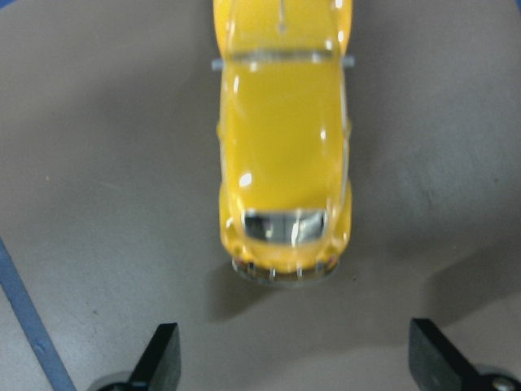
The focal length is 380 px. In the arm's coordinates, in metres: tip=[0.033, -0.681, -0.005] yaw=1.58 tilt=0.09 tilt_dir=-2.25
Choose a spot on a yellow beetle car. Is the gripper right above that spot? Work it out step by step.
Yellow beetle car: pixel (285, 197)
Where the gripper would land: (291, 332)
Error right in the picture ≈ -0.001 m
Error up in the picture ≈ 0.059 m
Picture right, in the arm's axes = (cos(yaw), sin(yaw)) = (cos(1.58), sin(1.58)) = (-0.009, 1.000)
Picture up, in the arm's axes = (-sin(yaw), cos(yaw)) = (-1.000, -0.009)
Move = error right * picture right + error up * picture up = -0.001 * (-0.009, 1.000) + 0.059 * (-1.000, -0.009) = (-0.059, -0.002) m
Target = tip + move = (0.033, -0.681) + (-0.059, -0.002) = (-0.026, -0.683) m
Distance to move = sqrt((-0.059)^2 + (-0.002)^2) = 0.059 m
Lined up (within 0.02 m)? 0.059 >= 0.02, so no
